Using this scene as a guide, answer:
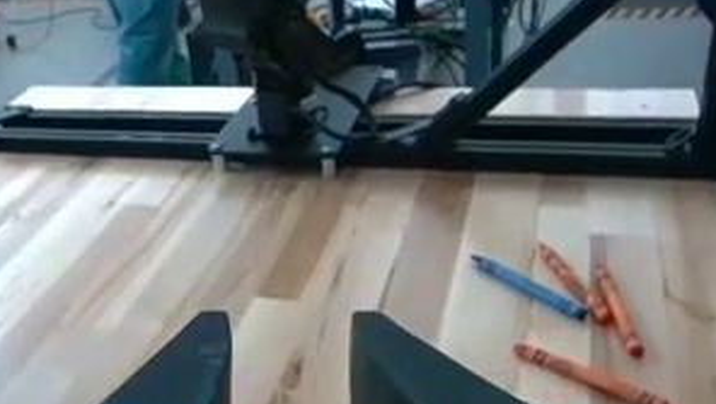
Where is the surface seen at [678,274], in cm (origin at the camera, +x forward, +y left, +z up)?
(56.1, -20.9, -4.9)

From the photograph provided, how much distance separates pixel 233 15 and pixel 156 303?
0.244 meters

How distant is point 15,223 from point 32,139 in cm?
16.0

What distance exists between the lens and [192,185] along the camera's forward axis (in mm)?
720

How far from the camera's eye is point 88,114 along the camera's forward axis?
0.851m

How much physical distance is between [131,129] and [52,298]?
0.988 feet

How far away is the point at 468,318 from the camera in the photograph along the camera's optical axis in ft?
1.734

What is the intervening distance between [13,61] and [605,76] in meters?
2.943

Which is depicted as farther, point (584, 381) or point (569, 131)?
point (569, 131)

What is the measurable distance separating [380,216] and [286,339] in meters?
0.168

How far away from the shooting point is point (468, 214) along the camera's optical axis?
64.2 centimetres

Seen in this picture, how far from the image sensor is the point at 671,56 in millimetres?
2831

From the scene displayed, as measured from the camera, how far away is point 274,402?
0.465 metres

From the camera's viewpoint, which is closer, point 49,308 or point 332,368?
point 332,368

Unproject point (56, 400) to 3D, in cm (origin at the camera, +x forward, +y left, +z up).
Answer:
(47.1, 19.1, -12.6)

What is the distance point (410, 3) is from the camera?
289.0 cm

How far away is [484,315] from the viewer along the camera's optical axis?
530 mm

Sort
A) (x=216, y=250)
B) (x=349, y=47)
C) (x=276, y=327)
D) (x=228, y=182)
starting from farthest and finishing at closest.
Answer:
(x=349, y=47) > (x=228, y=182) > (x=216, y=250) > (x=276, y=327)

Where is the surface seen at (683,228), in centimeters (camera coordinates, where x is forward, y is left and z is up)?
(60.8, -22.9, -2.0)

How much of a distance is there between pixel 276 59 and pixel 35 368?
1.084ft

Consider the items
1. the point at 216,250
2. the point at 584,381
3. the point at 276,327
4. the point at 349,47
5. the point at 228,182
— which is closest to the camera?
the point at 584,381

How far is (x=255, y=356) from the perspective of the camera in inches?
19.82
